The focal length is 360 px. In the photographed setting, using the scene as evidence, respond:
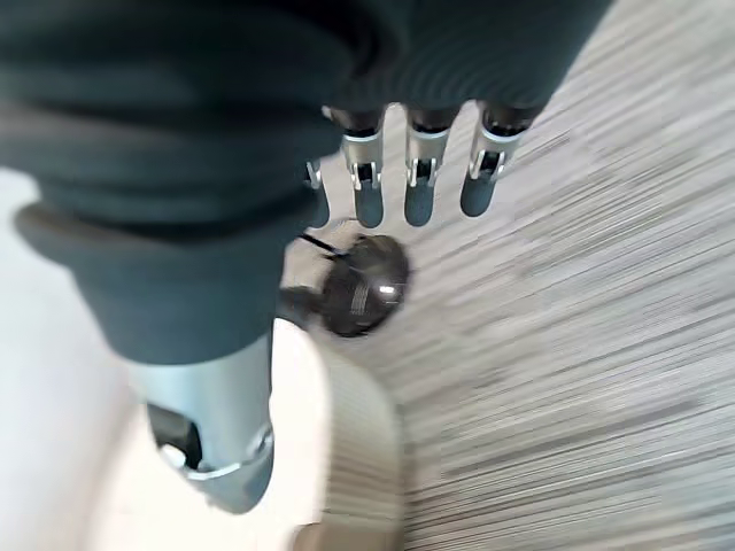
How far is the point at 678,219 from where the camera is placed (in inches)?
25.64

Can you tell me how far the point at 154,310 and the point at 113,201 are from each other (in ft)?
0.091

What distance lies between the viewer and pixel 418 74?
0.062 metres

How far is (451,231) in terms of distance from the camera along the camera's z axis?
92.7 centimetres

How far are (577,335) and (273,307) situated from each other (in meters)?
0.699

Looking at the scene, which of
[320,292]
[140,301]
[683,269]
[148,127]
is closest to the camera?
[148,127]

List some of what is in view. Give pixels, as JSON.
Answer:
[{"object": "round side table", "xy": [356, 447]}]

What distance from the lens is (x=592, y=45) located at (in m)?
1.007

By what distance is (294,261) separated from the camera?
1243 millimetres

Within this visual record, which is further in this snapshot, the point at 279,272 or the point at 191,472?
the point at 191,472

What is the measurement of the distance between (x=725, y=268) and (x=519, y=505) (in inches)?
19.81

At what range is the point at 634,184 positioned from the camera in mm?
729

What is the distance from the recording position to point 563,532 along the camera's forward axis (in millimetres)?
520

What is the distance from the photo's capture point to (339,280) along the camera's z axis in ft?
3.499

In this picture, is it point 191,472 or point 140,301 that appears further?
point 191,472

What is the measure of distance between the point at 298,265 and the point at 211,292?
1160 mm

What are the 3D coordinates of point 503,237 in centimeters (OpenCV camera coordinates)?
(35.3, -13.0, 83.4)

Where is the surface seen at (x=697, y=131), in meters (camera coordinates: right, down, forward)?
(0.695, -0.325, 0.714)
